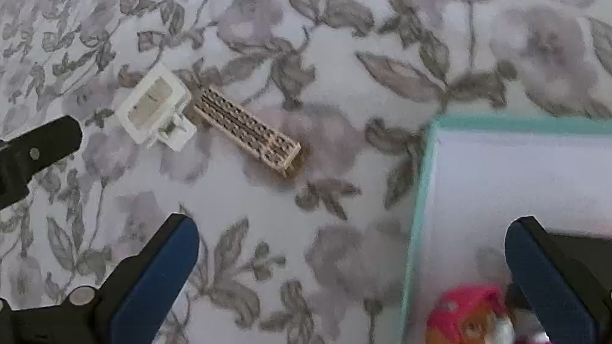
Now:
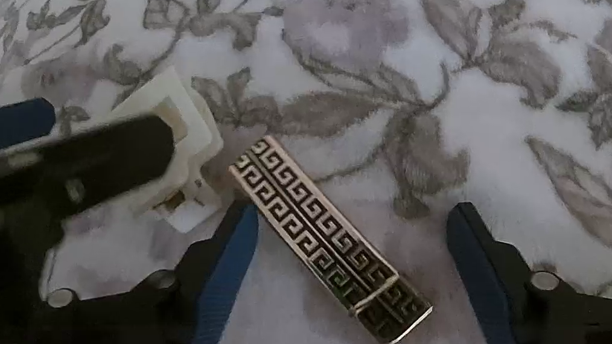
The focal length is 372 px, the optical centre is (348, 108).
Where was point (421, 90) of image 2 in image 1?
[293, 44]
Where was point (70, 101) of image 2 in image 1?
[100, 106]
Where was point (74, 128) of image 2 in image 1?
[105, 121]
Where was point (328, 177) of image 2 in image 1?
[248, 99]
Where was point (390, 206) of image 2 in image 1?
[281, 106]
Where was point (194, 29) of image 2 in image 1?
[169, 44]
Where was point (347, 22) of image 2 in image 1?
[251, 19]
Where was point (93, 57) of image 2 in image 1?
[111, 76]
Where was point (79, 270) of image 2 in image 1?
[119, 199]
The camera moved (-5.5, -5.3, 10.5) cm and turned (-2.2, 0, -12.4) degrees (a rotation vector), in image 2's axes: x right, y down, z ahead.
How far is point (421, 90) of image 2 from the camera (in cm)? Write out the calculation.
In image 1: (293, 44)
Lens distortion: small
With the camera's turn undone = (293, 44) rotated by (2.2, 0, 12.4) degrees = (309, 19)
Shift in x = 309 - 421 = -112 px
Pixels from centre = 309 - 348 = -39 px
Depth = (focal length * move right - pixels from centre * move ahead) / shift = (372 * (-5.5) - (-39) * 10.5) / (-112) = (-2046 - (-409.5)) / (-112) = -1636.5 / (-112) = 14.6 cm
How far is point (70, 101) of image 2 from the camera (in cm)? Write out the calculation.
In image 1: (100, 106)
Lens distortion: too large to triangulate
Depth ~ 16.1 cm
